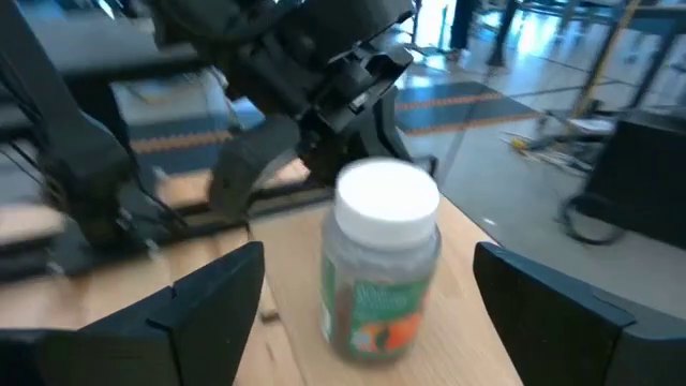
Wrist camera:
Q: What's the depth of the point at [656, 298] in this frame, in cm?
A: 147.3 cm.
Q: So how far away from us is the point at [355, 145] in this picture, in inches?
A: 8.1 in.
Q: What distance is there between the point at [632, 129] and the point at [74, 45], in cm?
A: 212.8 cm.
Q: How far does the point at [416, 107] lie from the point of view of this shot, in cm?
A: 311.1 cm.
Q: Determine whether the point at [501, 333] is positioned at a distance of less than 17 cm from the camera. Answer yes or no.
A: Yes.
